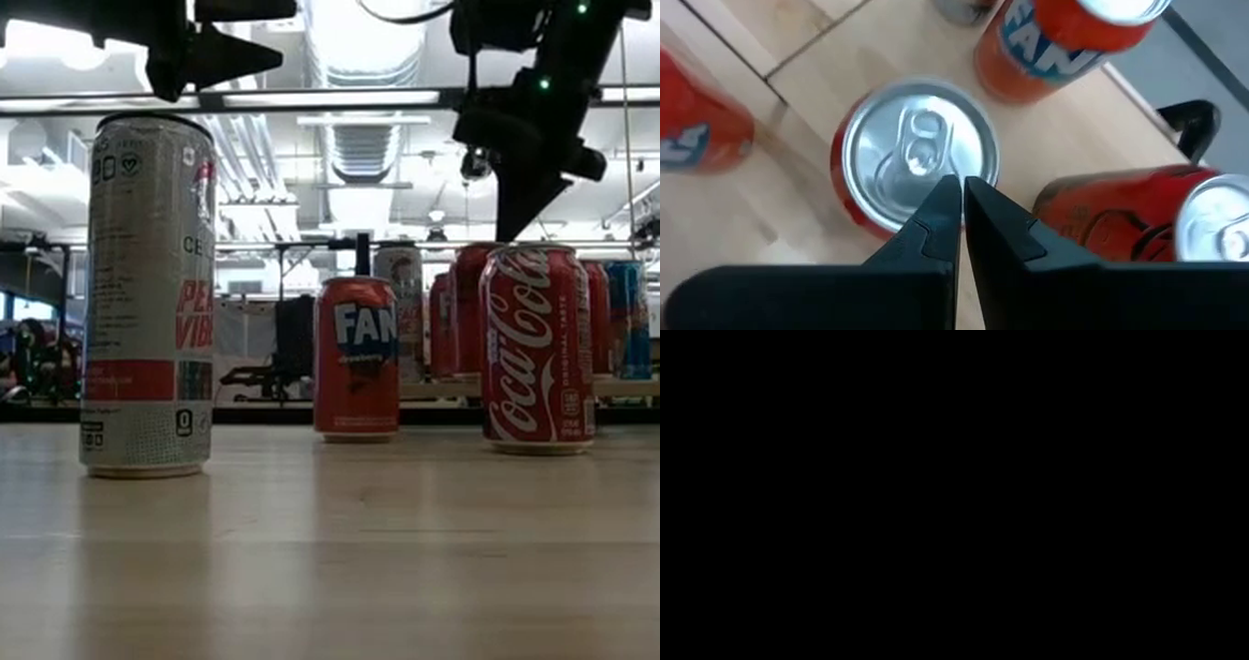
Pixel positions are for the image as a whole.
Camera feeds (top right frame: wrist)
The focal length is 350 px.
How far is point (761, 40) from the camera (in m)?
0.284
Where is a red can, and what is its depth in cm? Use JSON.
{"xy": [913, 163], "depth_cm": 11.7}
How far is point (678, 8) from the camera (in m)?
0.278
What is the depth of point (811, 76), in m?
0.240
